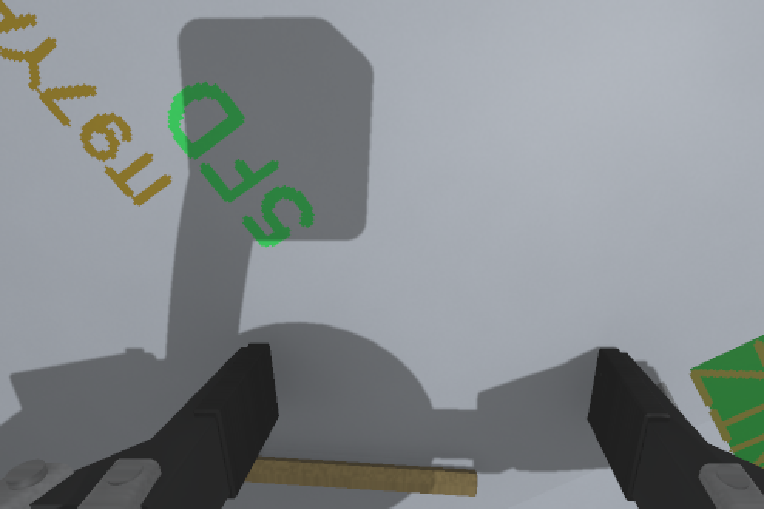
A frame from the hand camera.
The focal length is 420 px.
**Question:** So is the driver bit @ (363, 475) left of the fingers, or right of them?
**Answer:** Left.

**Question:** So is the surface at (11, 341) left of the fingers, or right of them?
**Answer:** Left.

**Question:** So is the surface at (91, 420) left of the fingers, or right of them?
**Answer:** Left.

**Question:** How deep is the surface at (91, 420) relative to the fingertips, in the gripper's pointing direction, in millimeters? A rough figure will do. Don't use digits.
**Answer:** Six millimetres.

**Question:** remaining fingertip advance to the surface at (11, 341), in millimeters? A rough figure will do. Don't use digits.
**Answer:** Six millimetres.

**Question:** in gripper frame, up/down to the driver bit @ (363, 475), in millimeters? A rough figure will do. Don't use digits.
**Answer:** Twenty-nine millimetres down.

